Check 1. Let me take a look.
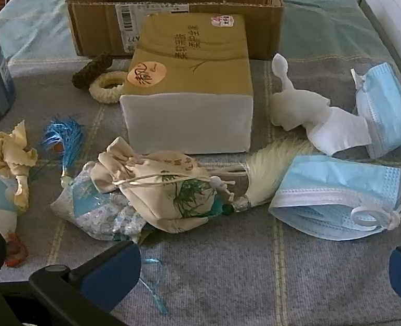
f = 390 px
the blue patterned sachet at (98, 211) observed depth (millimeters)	248
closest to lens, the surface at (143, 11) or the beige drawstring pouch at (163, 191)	beige drawstring pouch at (163, 191)
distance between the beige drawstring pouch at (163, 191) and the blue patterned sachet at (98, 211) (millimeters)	52
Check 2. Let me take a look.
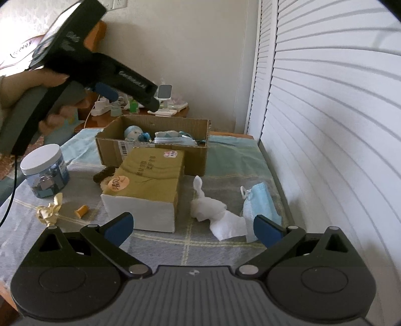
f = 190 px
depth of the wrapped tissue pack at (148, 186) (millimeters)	231
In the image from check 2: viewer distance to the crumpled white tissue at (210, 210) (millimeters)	244
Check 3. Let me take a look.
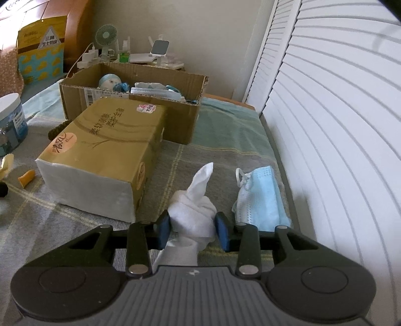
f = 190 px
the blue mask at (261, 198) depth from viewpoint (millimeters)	165
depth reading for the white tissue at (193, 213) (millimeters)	122
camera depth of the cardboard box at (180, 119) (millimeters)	231
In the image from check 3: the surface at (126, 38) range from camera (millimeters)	738
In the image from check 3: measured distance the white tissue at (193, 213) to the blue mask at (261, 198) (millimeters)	76
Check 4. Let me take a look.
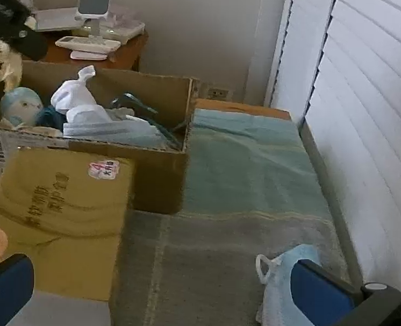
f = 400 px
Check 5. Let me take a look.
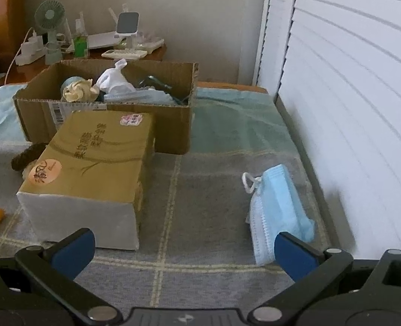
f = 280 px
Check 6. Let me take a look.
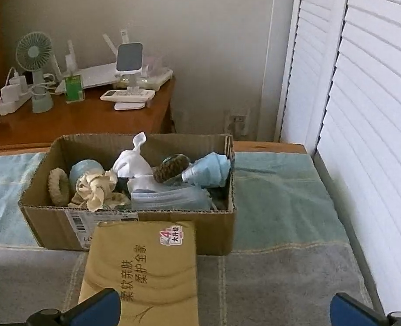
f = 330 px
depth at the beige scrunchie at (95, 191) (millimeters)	310
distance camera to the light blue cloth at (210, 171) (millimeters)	333
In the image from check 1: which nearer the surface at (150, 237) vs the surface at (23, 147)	surface at (150, 237)
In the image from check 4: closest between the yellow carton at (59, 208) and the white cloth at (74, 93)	yellow carton
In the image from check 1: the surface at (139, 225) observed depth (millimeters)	237
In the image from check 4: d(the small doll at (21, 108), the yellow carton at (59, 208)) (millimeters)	170
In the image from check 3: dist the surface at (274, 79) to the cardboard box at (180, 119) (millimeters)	312
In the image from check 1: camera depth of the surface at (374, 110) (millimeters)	290
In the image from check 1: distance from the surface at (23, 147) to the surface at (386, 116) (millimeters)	304
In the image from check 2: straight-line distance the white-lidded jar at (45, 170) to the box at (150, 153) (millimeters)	205
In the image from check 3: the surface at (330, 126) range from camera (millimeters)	179
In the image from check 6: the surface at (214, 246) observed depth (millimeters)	321
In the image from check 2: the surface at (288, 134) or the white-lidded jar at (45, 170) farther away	surface at (288, 134)
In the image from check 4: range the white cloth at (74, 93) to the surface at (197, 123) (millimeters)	152
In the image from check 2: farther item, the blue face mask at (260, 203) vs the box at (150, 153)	box
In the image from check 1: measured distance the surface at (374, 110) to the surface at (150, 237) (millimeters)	201
